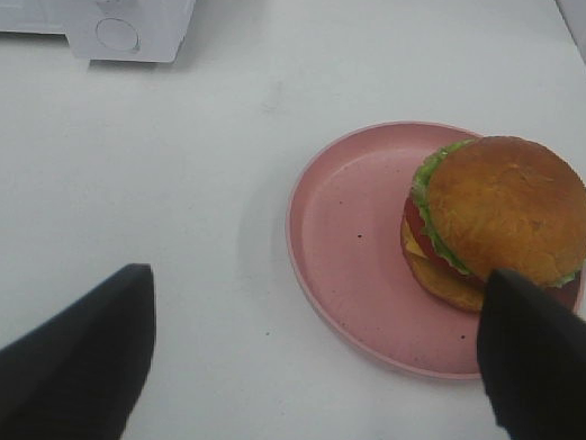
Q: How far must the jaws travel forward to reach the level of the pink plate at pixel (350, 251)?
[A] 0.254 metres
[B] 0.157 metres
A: A
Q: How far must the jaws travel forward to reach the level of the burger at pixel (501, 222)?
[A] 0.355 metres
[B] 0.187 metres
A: B
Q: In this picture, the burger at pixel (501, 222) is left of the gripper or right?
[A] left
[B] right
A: B
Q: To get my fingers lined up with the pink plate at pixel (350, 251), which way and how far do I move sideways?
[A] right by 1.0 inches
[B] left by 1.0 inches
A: A
